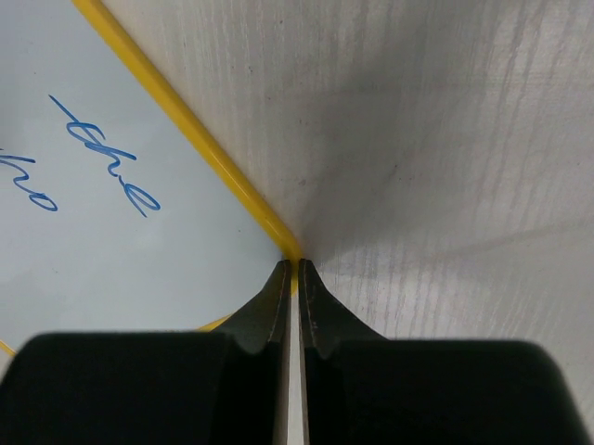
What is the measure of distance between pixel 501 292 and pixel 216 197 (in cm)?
11.5

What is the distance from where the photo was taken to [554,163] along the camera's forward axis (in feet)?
0.35

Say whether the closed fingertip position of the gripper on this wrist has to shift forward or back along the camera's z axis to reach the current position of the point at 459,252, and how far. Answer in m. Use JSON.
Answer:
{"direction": "back", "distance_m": 0.020}

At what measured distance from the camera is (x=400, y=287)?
145 millimetres

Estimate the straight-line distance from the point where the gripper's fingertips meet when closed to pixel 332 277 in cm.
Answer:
1.6

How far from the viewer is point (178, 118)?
13.4cm

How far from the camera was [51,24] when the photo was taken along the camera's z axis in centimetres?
12.8

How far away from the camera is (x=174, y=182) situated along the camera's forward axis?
14.9 centimetres

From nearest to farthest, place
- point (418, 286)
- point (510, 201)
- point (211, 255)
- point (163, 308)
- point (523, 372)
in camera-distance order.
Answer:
1. point (523, 372)
2. point (510, 201)
3. point (418, 286)
4. point (211, 255)
5. point (163, 308)

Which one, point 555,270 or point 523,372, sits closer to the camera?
point 523,372

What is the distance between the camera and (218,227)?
0.15 metres

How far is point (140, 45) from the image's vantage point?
0.12 meters

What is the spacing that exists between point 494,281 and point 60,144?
0.18 metres

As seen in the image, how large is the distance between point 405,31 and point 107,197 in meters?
0.14

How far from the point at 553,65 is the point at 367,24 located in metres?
0.05

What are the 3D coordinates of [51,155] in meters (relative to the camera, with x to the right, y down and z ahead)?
(-0.110, -0.032, 0.160)

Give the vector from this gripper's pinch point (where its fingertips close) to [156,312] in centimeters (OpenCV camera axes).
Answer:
(-7.8, 3.0, 5.2)

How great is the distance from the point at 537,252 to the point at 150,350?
12.9 centimetres

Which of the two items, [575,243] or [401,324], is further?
[401,324]

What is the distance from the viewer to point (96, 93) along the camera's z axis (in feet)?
0.45

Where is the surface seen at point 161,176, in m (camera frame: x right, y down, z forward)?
(-0.057, -0.021, 0.149)

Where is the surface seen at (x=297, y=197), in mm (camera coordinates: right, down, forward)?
(0, -12, 137)

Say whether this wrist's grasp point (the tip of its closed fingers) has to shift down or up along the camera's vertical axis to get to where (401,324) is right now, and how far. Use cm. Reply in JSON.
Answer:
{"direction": "down", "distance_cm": 2.4}

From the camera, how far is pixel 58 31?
12.9cm

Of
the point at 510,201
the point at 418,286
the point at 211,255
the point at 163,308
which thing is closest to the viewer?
the point at 510,201

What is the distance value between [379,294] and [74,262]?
16.5cm

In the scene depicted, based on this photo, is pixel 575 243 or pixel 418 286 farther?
pixel 418 286
